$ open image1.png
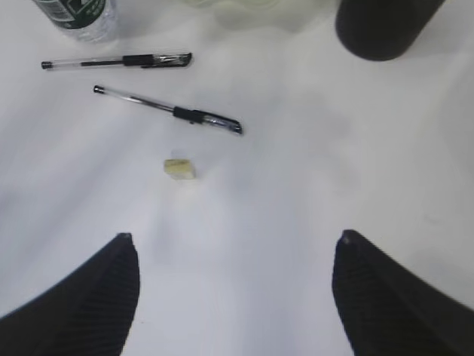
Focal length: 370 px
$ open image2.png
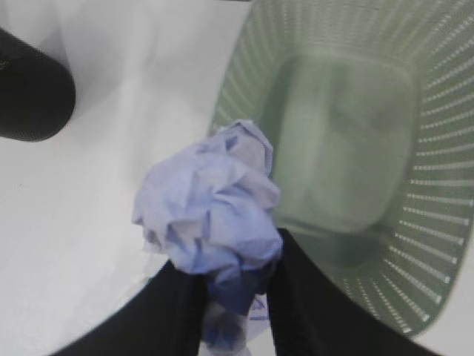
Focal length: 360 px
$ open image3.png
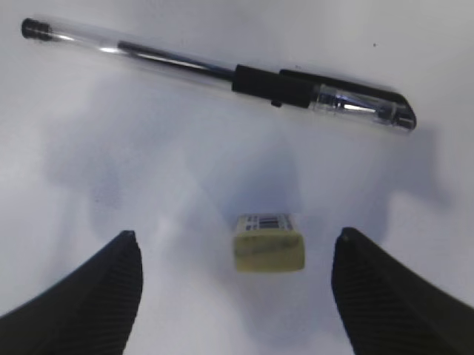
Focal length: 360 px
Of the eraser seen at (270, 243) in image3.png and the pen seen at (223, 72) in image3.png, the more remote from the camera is the pen.
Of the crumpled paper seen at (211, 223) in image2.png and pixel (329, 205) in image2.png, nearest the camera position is the crumpled paper seen at (211, 223) in image2.png.
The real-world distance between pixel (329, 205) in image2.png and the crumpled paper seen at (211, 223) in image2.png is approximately 9 in.
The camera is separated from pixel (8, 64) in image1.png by 15 in.
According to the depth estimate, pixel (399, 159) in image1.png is 13 in from the camera.
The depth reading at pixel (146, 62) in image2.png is 13 in.
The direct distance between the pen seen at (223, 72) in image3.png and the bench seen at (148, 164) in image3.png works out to 2 in.
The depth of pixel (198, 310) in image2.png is 4 in.
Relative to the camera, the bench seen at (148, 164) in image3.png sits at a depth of 6 in.
